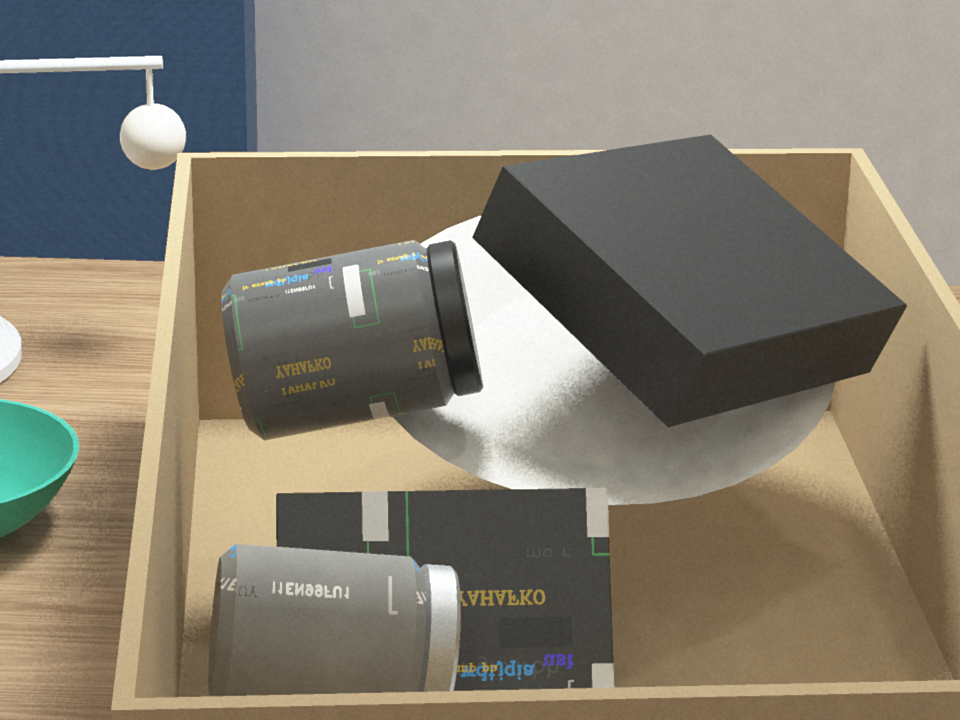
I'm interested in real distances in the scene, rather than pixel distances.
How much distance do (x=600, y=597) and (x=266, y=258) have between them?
387mm

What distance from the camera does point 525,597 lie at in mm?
1174

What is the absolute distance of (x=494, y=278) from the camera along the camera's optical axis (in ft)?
4.57

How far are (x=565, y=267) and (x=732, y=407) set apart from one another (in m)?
0.11

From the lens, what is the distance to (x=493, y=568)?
1176 mm

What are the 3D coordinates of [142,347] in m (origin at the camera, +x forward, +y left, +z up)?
(1.616, 0.217, 0.008)

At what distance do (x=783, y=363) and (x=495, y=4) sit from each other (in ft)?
7.38

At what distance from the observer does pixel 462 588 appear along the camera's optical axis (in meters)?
1.17

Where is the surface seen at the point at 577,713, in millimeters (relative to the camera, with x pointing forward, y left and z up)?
(919, -36, -129)

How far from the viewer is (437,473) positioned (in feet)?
4.76

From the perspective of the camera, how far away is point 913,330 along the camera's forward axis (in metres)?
1.33

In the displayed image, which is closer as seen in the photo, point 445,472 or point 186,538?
point 186,538

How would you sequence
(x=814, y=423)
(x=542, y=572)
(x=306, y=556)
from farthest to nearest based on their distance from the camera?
(x=814, y=423) → (x=542, y=572) → (x=306, y=556)

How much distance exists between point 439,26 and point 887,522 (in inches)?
84.57

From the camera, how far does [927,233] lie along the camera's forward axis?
359.6cm

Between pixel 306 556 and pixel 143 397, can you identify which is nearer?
pixel 306 556

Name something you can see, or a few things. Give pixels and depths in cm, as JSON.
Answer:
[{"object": "ball", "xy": [152, 136], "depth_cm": 151.5}]

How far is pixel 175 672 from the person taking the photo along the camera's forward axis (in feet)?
3.94
